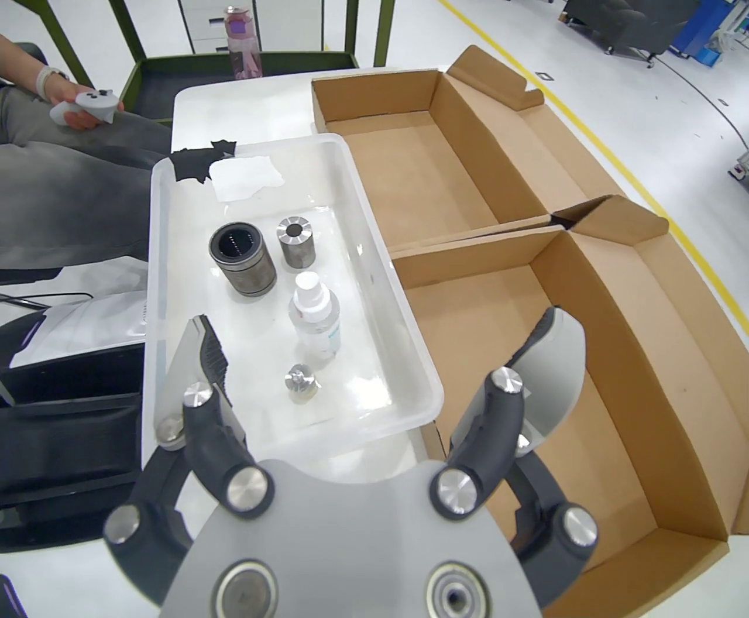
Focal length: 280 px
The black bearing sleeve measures 48 millimeters across.
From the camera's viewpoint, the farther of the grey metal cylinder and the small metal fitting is the grey metal cylinder.
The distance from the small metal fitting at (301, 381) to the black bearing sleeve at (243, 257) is 128 millimeters.
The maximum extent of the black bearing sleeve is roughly 81 millimeters.
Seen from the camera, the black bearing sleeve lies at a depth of 263 millimeters.
